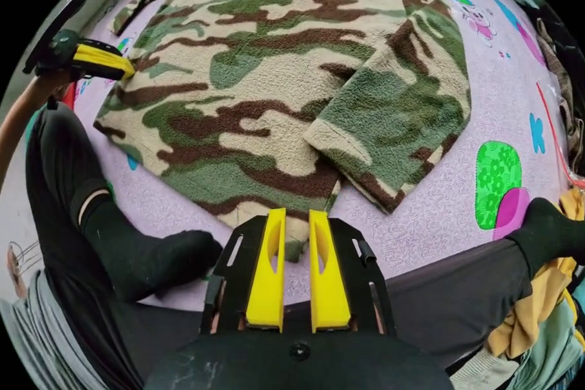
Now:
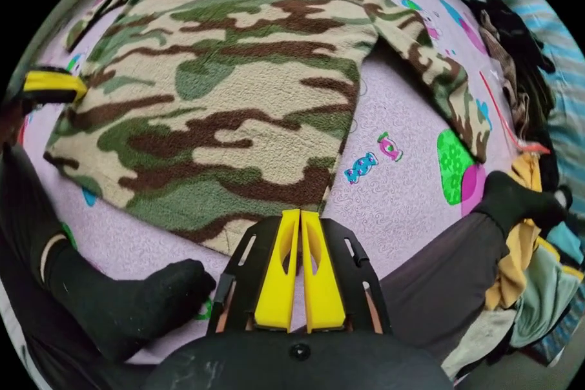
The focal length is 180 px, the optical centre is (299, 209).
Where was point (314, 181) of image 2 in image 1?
[325, 175]
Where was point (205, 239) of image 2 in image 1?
[219, 214]
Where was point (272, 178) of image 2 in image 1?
[285, 168]
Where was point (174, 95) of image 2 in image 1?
[208, 84]
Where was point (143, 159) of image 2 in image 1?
[178, 137]
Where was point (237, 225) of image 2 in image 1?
[248, 206]
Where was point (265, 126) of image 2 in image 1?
[284, 117]
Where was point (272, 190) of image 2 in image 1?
[284, 180]
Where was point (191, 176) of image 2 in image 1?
[216, 157]
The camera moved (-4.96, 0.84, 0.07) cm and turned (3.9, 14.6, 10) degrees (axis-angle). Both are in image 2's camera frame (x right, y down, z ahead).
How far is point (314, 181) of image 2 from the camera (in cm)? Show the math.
Same point in image 1: (325, 175)
Lens distortion: small
With the camera's turn undone = (325, 175) rotated by (-3.9, -14.6, -10) degrees = (274, 188)
Parallax in x = 274 - 314 = -40 px
Pixels from centre = 274 - 299 = -25 px
Depth = (focal length * move right - pixels from centre * move ahead) / parallax = (180 * (-4.96) - (-25) * 0.07) / (-40) = (-892.8 - (-1.75)) / (-40) = -891.05 / (-40) = 22.3 cm
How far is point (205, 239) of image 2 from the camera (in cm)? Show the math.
Same point in image 1: (219, 214)
Lens distortion: too large to triangulate
Depth by eye ≈ 20.9 cm
